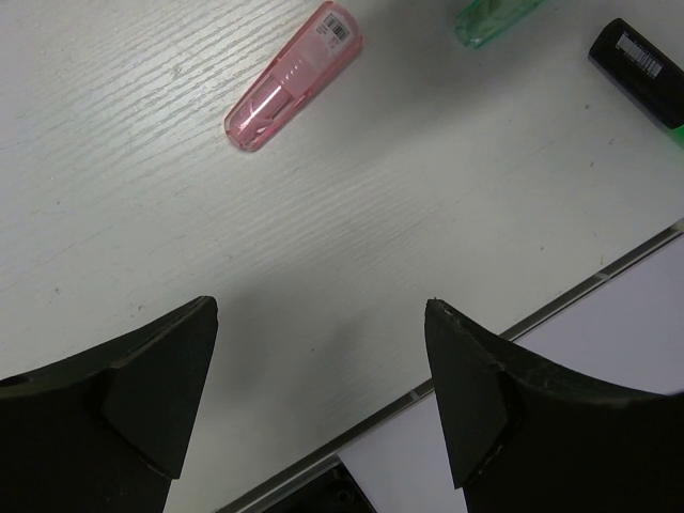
**State how much farther from the camera pixel x=504, y=210 is than pixel x=103, y=192. I need it in mm.**
~43 millimeters

**what is distance of pixel x=571, y=148 to the camera
I need it in mm.**
~255 millimeters

**Give me the depth of pixel x=533, y=157. I need it in mm.**
~252 millimeters

**Which object lies further away from the lens, pixel x=604, y=485 or pixel x=305, y=191?**
pixel x=305, y=191

**Work out how far pixel x=552, y=227 is from the camera's viewpoint. I need it in mm.**
~263 millimeters

**Estimate the true distance between pixel x=103, y=192 and pixel x=305, y=191. I need it in mm.**
~103 millimeters

**What distance is there between pixel x=552, y=227 and pixel x=533, y=157 in mm?**
~46 millimeters

**I need the actual distance from pixel x=571, y=148 to pixel x=504, y=210, not the on-screen one. I need it in mm.**
~56 millimeters

